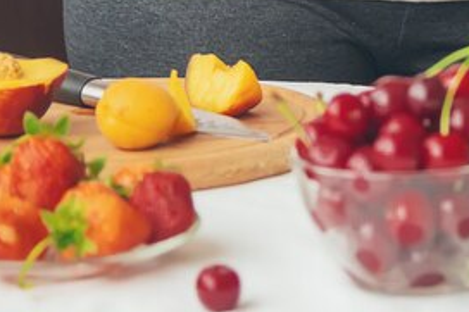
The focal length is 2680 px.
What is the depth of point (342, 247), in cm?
131.7
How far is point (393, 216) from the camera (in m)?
1.290
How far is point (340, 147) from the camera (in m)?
1.312
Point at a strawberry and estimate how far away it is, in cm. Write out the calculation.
Location: (95, 223)
Edges: (45, 221), (149, 224)
Span in pixels = sqrt((149 - 45)**2 + (224 - 221)**2) = 104 px
Physical span ~ 5.1 cm
Distance from the camera = focal length * physical span / span in pixels = 2680 * 5.1 / 104 = 131.4 cm
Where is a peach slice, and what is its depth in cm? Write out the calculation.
Location: (221, 85)
Edges: (187, 73), (261, 99)
Span in pixels = sqrt((261 - 187)**2 + (99 - 73)**2) = 78 px
Physical span ~ 4.6 cm
Distance from the camera = focal length * physical span / span in pixels = 2680 * 4.6 / 78 = 158.1 cm
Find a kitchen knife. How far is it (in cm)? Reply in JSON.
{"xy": [97, 88], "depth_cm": 160.2}
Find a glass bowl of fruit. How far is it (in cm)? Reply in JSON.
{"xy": [411, 180], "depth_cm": 128.1}
